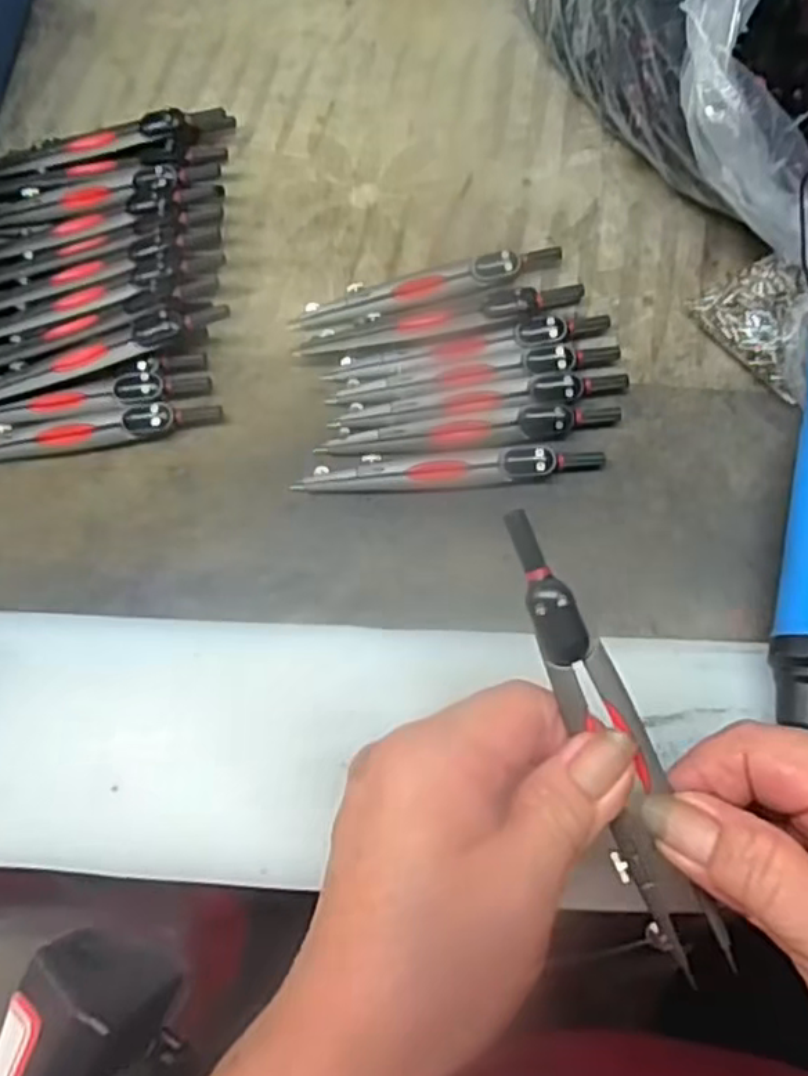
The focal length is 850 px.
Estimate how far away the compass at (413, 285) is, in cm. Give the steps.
Edge pixels: (296, 321), (561, 253)
True size ≈ 13.1 cm
Size in pixels = √((561 - 296)² + (321 - 253)²) = 274 px
Distance from the camera = focal length · true size / size in pixels = 850 · 13.1 / 274 = 40.6 cm
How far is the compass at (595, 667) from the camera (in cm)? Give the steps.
Edge pixels: (507, 512), (693, 980)
True size ≈ 13.6 cm
Size in pixels = √((693 - 507)² + (980 - 512)²) = 504 px
Distance from the camera = focal length · true size / size in pixels = 850 · 13.6 / 504 = 22.9 cm
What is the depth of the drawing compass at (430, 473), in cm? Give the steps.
Edge pixels: (294, 489), (604, 455)
True size ≈ 13.4 cm
Size in pixels = √((604 - 294)² + (489 - 455)²) = 312 px
Distance from the camera = focal length · true size / size in pixels = 850 · 13.4 / 312 = 36.5 cm
